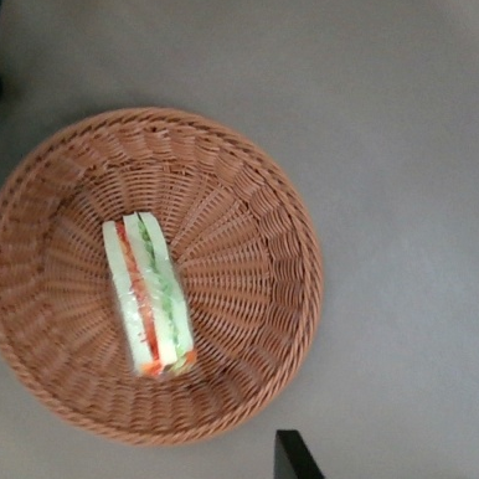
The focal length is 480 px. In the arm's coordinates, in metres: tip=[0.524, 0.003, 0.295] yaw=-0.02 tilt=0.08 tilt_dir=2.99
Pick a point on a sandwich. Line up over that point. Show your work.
Sandwich: at (150, 294)
Going straight down, the gripper lands at: (207, 287)
Offset right in the image ≈ -0.039 m
Offset up in the image ≈ 0.008 m
Image right, in the arm's axes = (cos(yaw), sin(yaw)) = (cos(-0.02), sin(-0.02)) = (1.000, -0.020)
Image up, in the arm's axes = (-sin(yaw), cos(yaw)) = (0.020, 1.000)
Move = offset right × image right + offset up × image up = -0.039 × (1.000, -0.020) + 0.008 × (0.020, 1.000) = (-0.039, 0.009) m
New position = tip + move = (0.524, 0.003) + (-0.039, 0.009) = (0.485, 0.012) m
Distance to move = √((-0.039)² + 0.009²) = 0.040 m
Lined up before the move (within 0.02 m)? 0.040 ≥ 0.02, so no
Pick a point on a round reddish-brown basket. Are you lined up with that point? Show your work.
Round reddish-brown basket: at (256, 185)
Going straight down, the gripper lands at: (207, 287)
Offset right in the image ≈ 0.042 m
Offset up in the image ≈ 0.091 m
Image right, in the arm's axes = (cos(yaw), sin(yaw)) = (cos(-0.02), sin(-0.02)) = (1.000, -0.020)
Image up, in the arm's axes = (-sin(yaw), cos(yaw)) = (0.020, 1.000)
Move = offset right × image right + offset up × image up = 0.042 × (1.000, -0.020) + 0.091 × (0.020, 1.000) = (0.044, 0.090) m
New position = tip + move = (0.524, 0.003) + (0.044, 0.090) = (0.568, 0.093) m
Distance to move = √(0.044² + 0.090²) = 0.100 m
Lined up (within 0.02 m)? 0.100 ≥ 0.02, so no
